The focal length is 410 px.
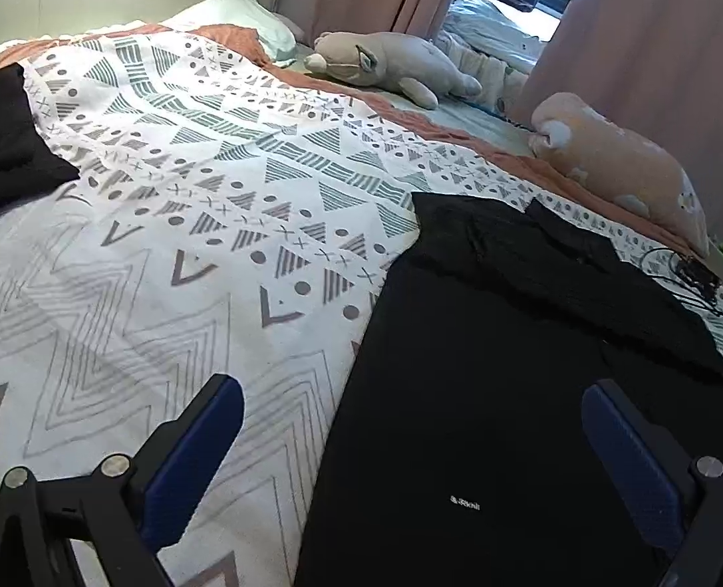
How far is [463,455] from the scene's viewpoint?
236mm

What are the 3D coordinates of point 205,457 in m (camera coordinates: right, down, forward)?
(-0.039, 0.041, 0.091)

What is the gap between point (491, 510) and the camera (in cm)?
20.5

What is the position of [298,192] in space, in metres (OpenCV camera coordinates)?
(-0.075, -0.117, 0.467)

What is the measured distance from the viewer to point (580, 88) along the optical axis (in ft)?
3.949

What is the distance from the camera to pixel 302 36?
1.368 metres

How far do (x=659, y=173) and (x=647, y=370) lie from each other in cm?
84.8

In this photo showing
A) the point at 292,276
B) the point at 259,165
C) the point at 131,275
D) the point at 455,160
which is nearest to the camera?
the point at 131,275

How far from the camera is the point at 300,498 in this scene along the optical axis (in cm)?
19.9

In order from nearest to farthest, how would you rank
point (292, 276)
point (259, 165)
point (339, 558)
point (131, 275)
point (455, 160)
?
point (339, 558), point (131, 275), point (292, 276), point (259, 165), point (455, 160)

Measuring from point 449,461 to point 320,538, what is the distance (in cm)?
9.6

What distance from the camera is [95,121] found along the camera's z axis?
0.463 metres

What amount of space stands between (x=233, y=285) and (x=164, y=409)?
122mm

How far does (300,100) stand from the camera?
713mm

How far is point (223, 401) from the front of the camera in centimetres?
10.3

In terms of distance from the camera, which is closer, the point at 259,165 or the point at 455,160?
the point at 259,165

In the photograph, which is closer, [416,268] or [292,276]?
[292,276]

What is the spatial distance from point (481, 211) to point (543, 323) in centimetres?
19.9

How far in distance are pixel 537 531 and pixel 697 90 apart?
5.749 feet

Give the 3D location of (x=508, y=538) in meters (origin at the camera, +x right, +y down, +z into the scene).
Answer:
(0.078, 0.140, 0.191)

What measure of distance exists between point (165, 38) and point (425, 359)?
762 mm

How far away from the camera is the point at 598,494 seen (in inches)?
8.90

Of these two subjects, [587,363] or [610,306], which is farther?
[610,306]
